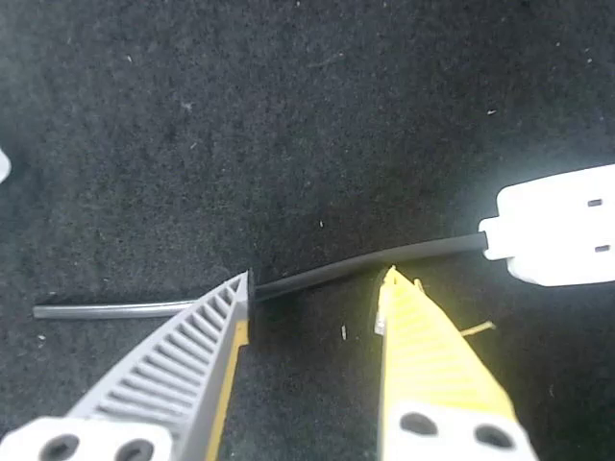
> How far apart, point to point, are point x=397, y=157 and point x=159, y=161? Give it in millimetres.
73 mm
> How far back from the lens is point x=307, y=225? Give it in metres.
0.134 m
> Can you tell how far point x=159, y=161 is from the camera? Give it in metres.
0.135 m
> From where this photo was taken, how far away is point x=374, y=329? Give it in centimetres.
13.3 cm
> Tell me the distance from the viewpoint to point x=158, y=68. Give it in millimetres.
136 mm
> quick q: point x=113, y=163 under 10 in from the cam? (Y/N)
Y
